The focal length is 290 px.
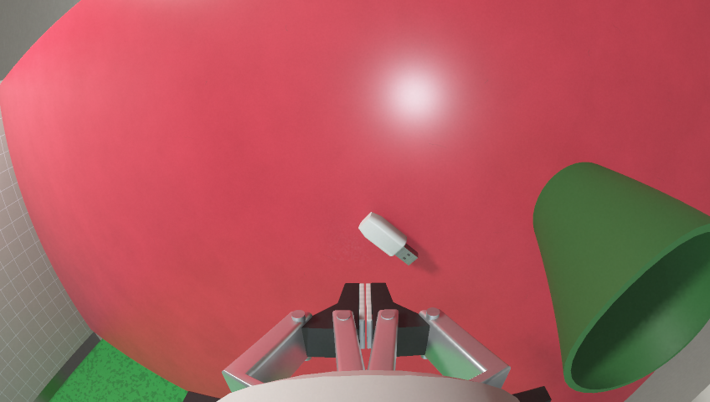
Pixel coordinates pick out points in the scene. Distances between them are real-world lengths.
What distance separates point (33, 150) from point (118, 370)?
57.7 centimetres

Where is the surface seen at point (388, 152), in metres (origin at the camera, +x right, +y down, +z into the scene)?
(0.017, -0.025, 0.151)

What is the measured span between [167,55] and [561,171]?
25.1 centimetres

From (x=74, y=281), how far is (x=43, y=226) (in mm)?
130

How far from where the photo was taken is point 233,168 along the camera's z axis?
0.176 metres

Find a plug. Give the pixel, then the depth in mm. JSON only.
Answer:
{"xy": [387, 238], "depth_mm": 162}

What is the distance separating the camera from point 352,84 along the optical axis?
139 mm

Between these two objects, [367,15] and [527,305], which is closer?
[367,15]

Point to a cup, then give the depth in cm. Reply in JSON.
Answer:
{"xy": [604, 258], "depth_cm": 6.9}

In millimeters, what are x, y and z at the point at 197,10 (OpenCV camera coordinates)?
(-96, -116, 133)

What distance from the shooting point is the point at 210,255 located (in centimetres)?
21.8

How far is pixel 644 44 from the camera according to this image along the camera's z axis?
0.286 feet

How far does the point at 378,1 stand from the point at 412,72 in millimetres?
40

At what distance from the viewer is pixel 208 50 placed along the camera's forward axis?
14.4 cm

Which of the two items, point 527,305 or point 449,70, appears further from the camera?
point 527,305

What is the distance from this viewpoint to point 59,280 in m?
0.433

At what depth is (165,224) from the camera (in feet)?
0.711

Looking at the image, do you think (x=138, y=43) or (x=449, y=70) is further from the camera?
(x=138, y=43)

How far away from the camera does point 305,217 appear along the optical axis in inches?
7.08
